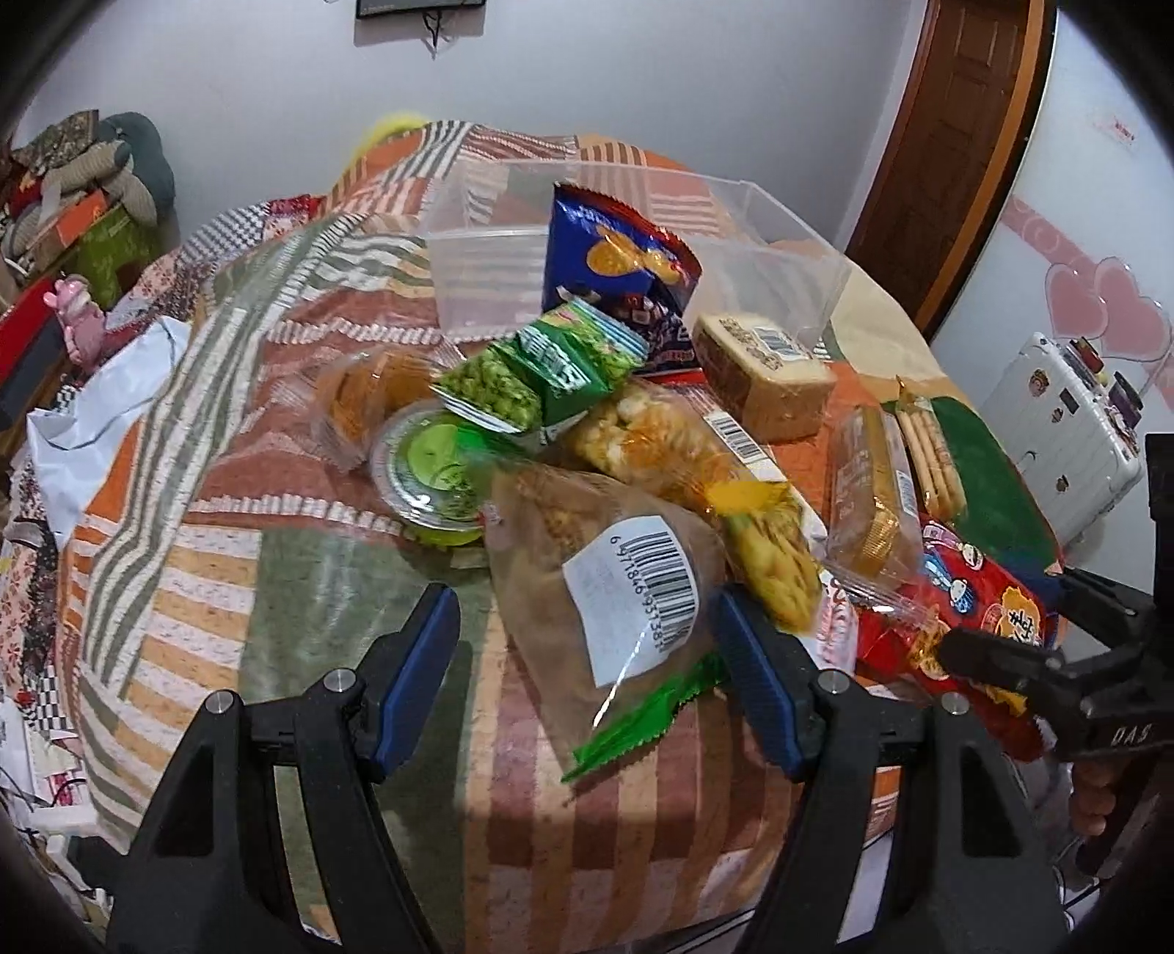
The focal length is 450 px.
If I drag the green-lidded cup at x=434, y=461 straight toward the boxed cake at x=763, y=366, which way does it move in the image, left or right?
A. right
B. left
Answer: A
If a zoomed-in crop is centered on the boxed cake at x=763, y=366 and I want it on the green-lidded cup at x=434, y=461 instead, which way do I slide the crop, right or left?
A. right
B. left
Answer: B
